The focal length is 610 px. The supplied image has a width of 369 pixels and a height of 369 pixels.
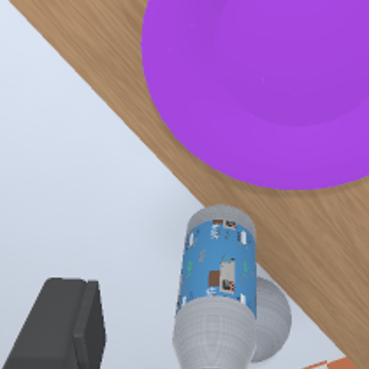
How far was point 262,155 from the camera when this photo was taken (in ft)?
1.158

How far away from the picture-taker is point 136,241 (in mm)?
418

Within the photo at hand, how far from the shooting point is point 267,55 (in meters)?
0.324

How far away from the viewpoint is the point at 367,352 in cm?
46.4

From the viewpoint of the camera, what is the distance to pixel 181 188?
0.389 metres

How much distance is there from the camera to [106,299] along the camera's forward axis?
45.3cm

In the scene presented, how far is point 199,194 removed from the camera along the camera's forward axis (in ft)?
1.274

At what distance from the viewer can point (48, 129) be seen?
371mm

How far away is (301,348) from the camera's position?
1.540ft
